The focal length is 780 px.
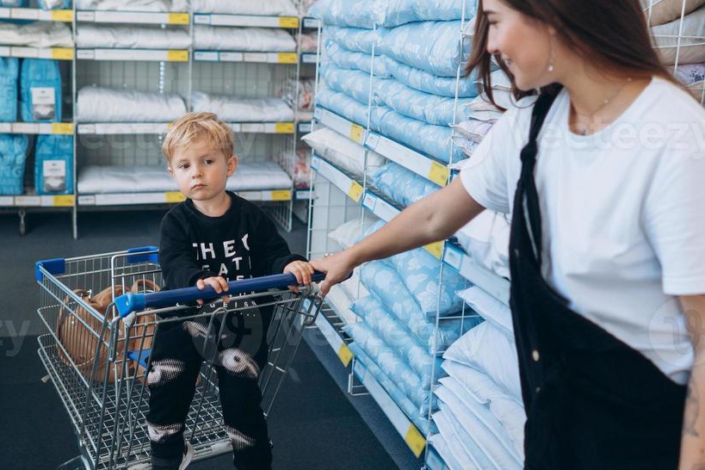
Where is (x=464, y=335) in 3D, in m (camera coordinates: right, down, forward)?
(0.34, 0.30, 2.47)

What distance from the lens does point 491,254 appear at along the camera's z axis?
2.05 meters

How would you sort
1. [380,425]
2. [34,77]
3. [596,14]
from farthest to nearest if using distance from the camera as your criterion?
[34,77]
[380,425]
[596,14]

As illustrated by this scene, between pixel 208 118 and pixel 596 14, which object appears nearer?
pixel 596 14

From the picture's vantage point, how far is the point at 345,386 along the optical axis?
3.31 metres

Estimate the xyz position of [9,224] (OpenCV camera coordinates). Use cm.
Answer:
(-232, -7, 516)

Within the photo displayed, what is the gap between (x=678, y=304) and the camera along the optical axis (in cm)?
115

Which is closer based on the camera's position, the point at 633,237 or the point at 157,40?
the point at 633,237

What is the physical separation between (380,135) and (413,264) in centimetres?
51

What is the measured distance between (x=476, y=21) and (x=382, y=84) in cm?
157

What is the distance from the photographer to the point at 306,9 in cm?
510

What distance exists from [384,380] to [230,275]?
1007mm

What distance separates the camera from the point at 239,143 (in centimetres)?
577

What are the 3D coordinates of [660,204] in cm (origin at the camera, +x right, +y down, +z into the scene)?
(40, -4, 107)

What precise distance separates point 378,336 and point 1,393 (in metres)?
1.51

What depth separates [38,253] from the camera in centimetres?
464

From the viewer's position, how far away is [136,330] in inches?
74.1

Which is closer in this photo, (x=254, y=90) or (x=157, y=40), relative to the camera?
(x=157, y=40)

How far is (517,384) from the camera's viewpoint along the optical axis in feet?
7.21

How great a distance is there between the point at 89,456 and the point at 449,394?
1.07 metres

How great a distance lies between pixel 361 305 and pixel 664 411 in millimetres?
1906

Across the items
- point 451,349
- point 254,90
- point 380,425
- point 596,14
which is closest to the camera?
point 596,14

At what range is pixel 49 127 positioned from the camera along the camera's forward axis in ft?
15.5
